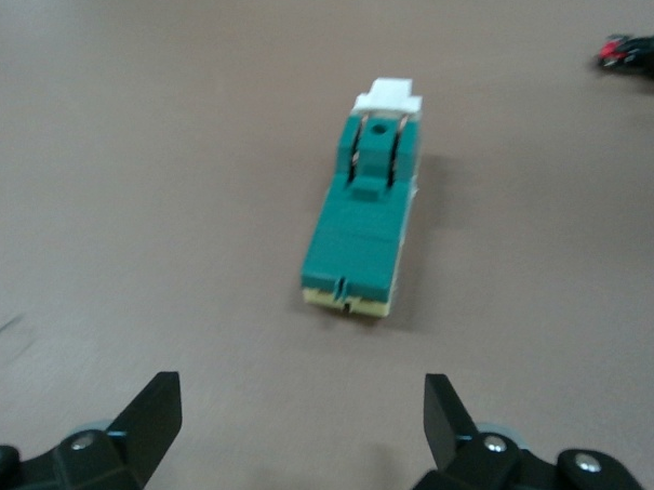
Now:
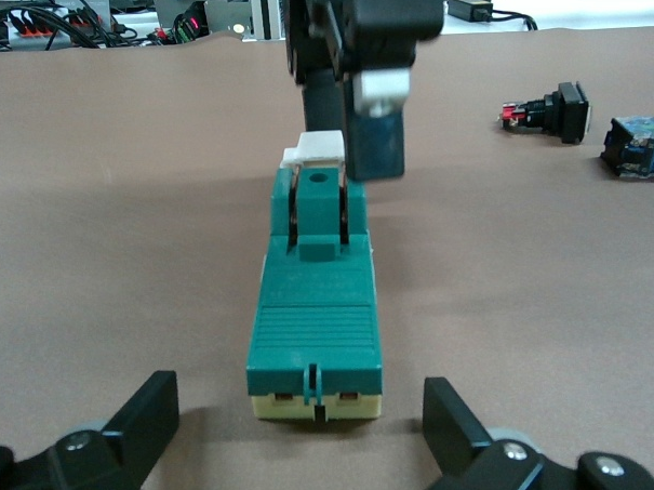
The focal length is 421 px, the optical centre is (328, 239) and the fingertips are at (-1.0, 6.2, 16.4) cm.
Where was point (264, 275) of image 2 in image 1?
[324, 205]
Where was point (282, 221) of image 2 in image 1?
[344, 162]
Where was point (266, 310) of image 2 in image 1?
[320, 234]
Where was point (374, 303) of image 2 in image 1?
[399, 240]
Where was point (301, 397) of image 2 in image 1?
[332, 296]
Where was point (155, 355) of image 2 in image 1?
[245, 246]
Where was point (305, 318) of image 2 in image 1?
[345, 244]
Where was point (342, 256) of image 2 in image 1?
[383, 199]
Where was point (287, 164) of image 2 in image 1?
[357, 111]
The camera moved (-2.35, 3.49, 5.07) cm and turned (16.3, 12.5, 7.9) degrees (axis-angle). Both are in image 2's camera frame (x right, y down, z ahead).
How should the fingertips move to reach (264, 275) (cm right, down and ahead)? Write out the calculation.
Same point in image 1: (324, 205)
Lens distortion: small
Corrected for the turn = (324, 205) rotated by (-16.3, -12.5, -7.9) degrees = (233, 334)
Parallax in y = 334 - 275 = 59 px
Pixels from centre = 334 - 239 = 95 px
Depth = (focal length * move down - pixels from centre * move ahead) / parallax = (421 * 3.49 - 95 * 5.07) / 59 = (1469.29 - 481.65) / 59 = 987.64 / 59 = 16.7 cm
Right of the camera = (x - centre x) * depth / focal length = (264 - 328) * 16.7 / 421 = -2.5 cm
Down from the camera = (y - centre y) * depth / focal length = (275 - 239) * 16.7 / 421 = 1.4 cm
From the fingertips = (right, down, depth) - fingertips = (-2.5, 1.4, 16.7) - (-1.0, 6.2, 16.4) = (-1.5, -4.8, 0.3) cm
Between the fingers? no
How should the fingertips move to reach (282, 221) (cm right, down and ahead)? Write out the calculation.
Same point in image 1: (344, 162)
Lens distortion: small
Corrected for the turn = (344, 162) rotated by (-16.3, -12.5, -7.9) degrees = (249, 288)
Parallax in y = 288 - 221 = 67 px
Pixels from centre = 288 - 239 = 49 px
Depth = (focal length * move down - pixels from centre * move ahead) / parallax = (421 * 3.49 - 49 * 5.07) / 67 = (1469.29 - 248.43) / 67 = 1220.86 / 67 = 18.2 cm
Right of the camera = (x - centre x) * depth / focal length = (282 - 328) * 18.2 / 421 = -2.0 cm
Down from the camera = (y - centre y) * depth / focal length = (221 - 239) * 18.2 / 421 = -0.8 cm
From the fingertips = (right, down, depth) - fingertips = (-2.0, -0.8, 18.2) - (-1.0, 6.2, 16.4) = (-1.0, -7.0, 1.8) cm
Between the fingers? no
